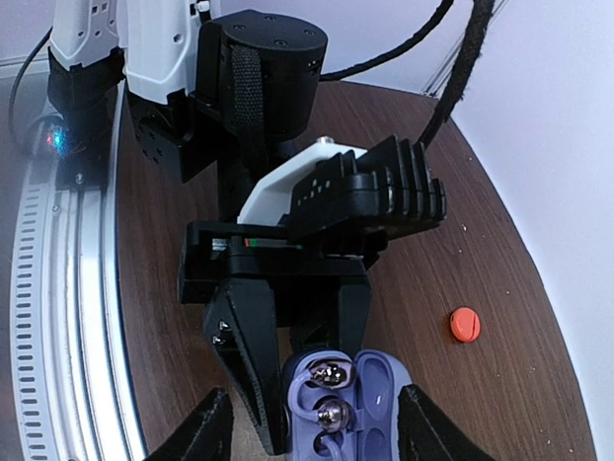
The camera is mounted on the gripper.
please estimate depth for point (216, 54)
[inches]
6.5 inches
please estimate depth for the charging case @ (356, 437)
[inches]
4.5 inches
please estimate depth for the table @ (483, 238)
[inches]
21.4 inches
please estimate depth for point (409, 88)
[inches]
31.2 inches
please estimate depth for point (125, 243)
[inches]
13.2 inches
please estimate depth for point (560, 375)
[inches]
17.9 inches
